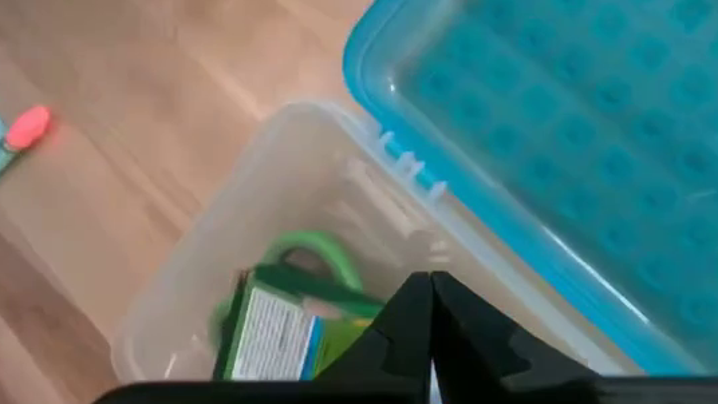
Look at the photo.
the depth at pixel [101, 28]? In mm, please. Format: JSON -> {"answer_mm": 217}
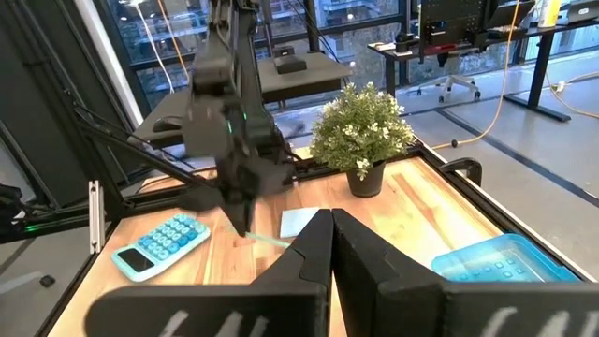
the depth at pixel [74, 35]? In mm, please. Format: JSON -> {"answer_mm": 2603}
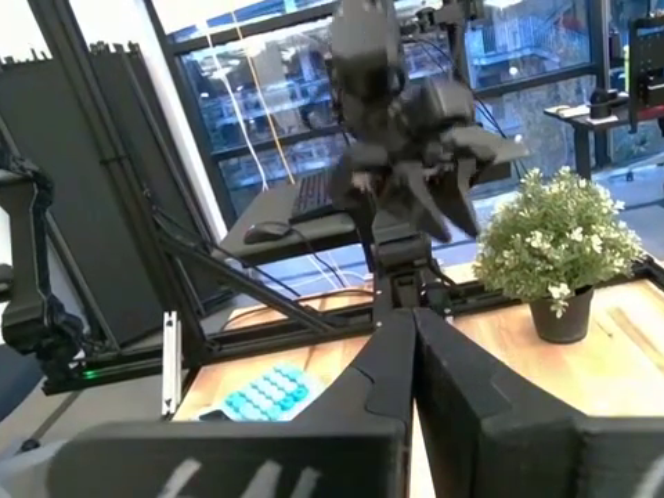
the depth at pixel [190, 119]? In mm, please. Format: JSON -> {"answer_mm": 3632}
